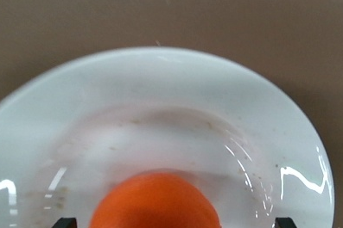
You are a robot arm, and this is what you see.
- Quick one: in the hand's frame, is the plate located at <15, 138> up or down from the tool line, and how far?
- 38mm up
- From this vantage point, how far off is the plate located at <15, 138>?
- approx. 184mm
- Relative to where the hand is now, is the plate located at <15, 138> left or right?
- left
